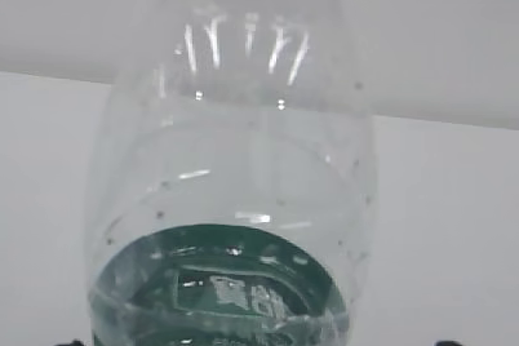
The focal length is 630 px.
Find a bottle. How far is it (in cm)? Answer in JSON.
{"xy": [231, 194], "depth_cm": 32.1}
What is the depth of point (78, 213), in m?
0.297
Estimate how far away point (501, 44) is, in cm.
40.5
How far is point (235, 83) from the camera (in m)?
0.428
